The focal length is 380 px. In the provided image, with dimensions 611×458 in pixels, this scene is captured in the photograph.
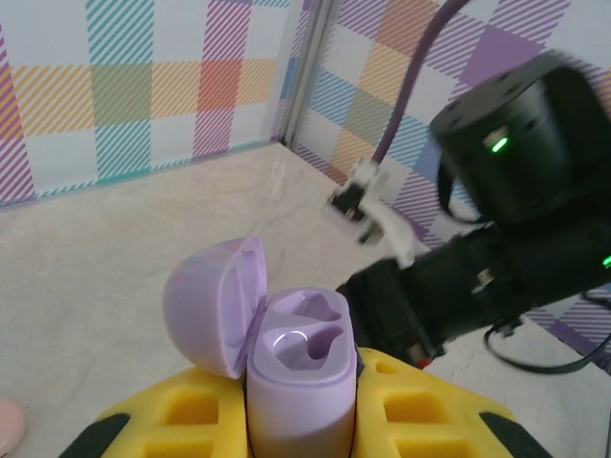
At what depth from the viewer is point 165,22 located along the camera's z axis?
1.716 ft

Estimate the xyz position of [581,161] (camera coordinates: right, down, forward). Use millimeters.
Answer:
(129, -32, 176)

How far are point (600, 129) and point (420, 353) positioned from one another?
0.138 metres

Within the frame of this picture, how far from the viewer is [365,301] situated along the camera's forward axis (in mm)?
235

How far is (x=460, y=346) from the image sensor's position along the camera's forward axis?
1.686 ft

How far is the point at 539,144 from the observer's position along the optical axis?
172 mm

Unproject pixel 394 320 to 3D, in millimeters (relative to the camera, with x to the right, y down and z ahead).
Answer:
(50, 51, 211)

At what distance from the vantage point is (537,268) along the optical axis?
0.200 meters

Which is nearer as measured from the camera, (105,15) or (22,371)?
(22,371)

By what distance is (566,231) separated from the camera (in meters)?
0.194

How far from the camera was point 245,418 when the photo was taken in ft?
0.225

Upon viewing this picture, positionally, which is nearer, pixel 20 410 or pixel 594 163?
pixel 594 163

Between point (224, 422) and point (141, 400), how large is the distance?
1.7 centimetres

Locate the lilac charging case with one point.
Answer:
(298, 368)

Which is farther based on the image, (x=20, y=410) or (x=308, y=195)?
(x=308, y=195)

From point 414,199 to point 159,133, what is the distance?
485mm

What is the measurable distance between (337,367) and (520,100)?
15.5cm

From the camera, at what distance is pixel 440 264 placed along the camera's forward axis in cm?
22.7
